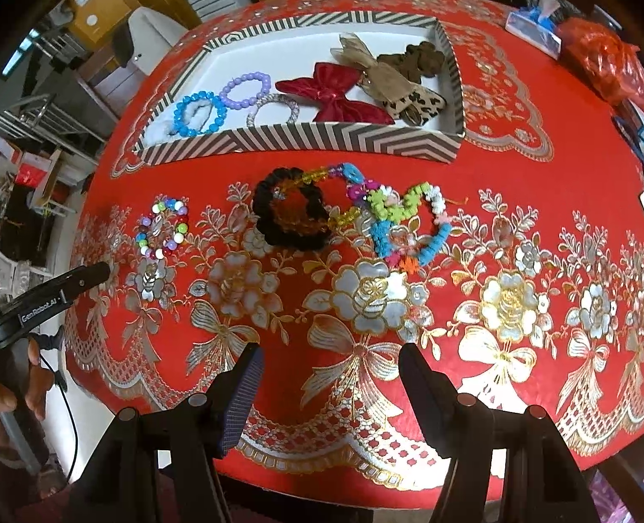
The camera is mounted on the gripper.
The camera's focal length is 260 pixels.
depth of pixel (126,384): 20 cm
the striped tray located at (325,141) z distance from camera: 18 cm
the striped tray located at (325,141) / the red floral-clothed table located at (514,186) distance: 16 cm
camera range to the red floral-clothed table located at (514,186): 16 cm
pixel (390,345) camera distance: 16 cm
